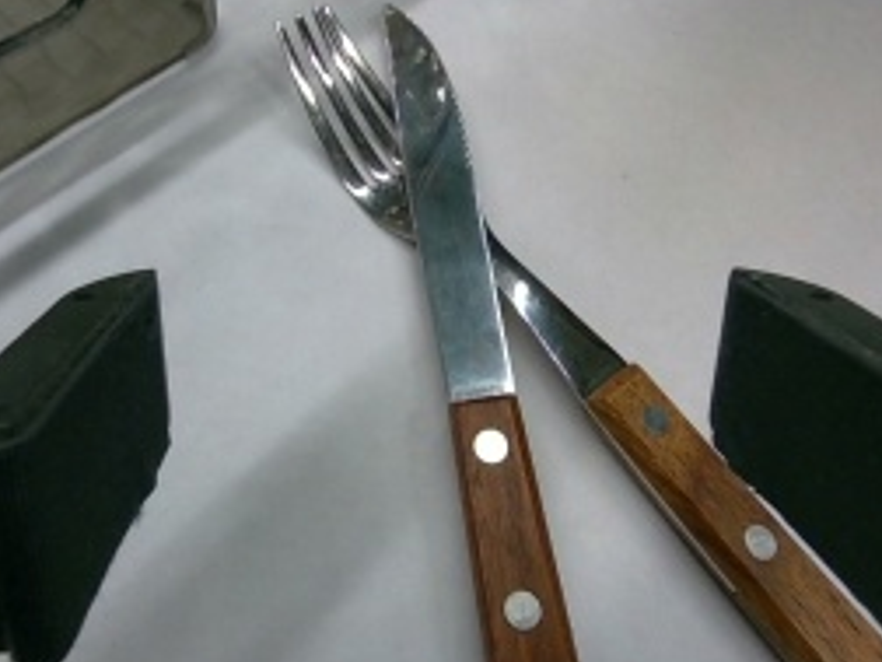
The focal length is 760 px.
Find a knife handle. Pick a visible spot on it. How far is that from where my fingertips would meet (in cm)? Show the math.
Where the fingertips would meet: pixel (442, 310), depth ≈ 11.4 cm
Knife handle: pixel (519, 590), depth ≈ 12.5 cm
Ahead = object depth - fingertip depth = 12.5 - 11.4 = 1.1 cm
Right of the fingertips ≈ 1.4 cm
Down from the fingertips ≈ 4.7 cm
Straight-line distance = √(ahead² + right² + down²) = √(1.1² + 1.4² + 4.7²) = 5.0 cm
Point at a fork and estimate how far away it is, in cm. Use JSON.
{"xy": [789, 597], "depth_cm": 12.9}
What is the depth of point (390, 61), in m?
0.192
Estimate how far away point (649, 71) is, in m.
0.204
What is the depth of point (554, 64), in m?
0.201
